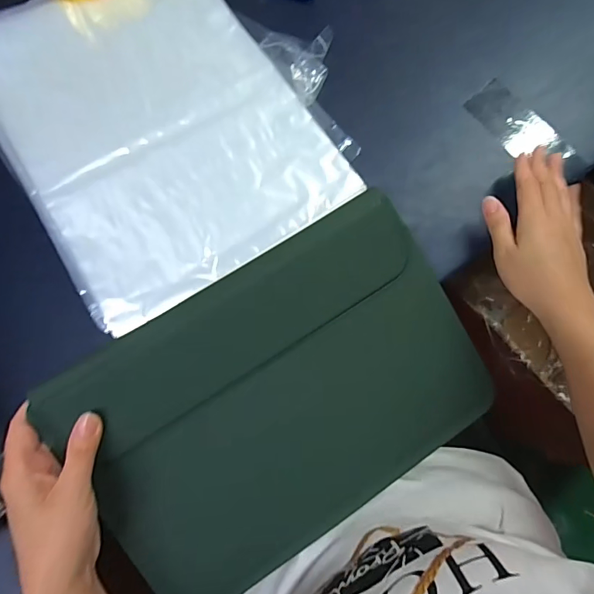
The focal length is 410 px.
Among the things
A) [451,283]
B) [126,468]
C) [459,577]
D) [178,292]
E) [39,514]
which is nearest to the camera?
[459,577]

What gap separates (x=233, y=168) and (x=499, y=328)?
0.502 m

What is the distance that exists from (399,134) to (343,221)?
0.145 meters

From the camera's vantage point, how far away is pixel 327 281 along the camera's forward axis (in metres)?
0.365

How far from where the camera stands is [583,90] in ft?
1.387

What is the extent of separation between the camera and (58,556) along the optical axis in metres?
0.309

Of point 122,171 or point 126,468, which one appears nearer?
point 126,468

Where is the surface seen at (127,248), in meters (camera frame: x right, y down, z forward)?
(-0.164, -0.050, 0.402)

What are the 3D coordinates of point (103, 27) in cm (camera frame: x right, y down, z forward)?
(-22.7, -31.7, 46.2)

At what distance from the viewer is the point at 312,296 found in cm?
36.4

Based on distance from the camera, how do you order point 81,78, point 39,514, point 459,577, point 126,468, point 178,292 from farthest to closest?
point 81,78
point 178,292
point 126,468
point 39,514
point 459,577

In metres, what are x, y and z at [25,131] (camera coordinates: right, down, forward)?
(-0.278, -0.172, 0.418)

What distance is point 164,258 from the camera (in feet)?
1.311

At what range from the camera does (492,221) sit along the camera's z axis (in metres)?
0.362

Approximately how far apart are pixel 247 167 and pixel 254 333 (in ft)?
0.566

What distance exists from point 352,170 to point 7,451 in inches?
14.81

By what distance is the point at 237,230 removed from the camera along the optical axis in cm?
40.2

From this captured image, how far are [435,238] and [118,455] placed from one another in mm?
349

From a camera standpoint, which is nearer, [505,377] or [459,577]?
[459,577]

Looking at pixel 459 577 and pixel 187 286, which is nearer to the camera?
pixel 459 577

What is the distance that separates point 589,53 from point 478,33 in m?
0.129

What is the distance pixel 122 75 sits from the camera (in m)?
0.444

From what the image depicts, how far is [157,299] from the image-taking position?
392 millimetres
